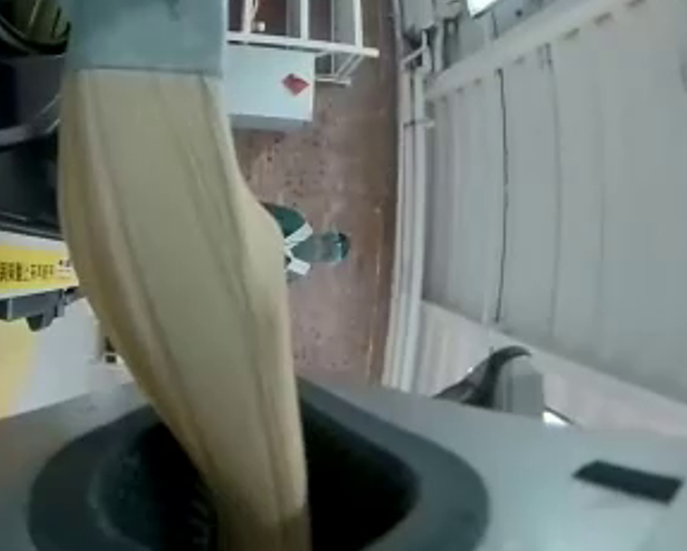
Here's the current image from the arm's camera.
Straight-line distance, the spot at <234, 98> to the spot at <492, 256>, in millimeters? 2236 mm
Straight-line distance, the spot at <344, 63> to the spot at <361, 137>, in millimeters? 708 mm
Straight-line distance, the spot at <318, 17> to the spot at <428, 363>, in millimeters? 3482 mm
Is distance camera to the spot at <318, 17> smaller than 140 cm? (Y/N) N
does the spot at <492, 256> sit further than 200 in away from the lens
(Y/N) N
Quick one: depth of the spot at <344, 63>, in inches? 107.2 in
